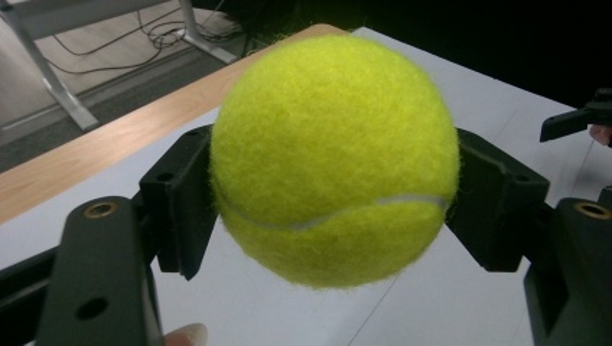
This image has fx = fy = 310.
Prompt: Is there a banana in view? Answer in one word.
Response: No

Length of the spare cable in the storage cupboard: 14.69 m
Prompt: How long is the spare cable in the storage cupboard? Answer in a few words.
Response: 14.69 m

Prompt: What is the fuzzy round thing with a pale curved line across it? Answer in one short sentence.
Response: It is a tennis ball.

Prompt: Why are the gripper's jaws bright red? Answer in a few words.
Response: They aren't red; they're black.

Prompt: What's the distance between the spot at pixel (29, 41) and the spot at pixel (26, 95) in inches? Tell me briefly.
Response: The spot at pixel (29, 41) and the spot at pixel (26, 95) are 13.5 inches apart.

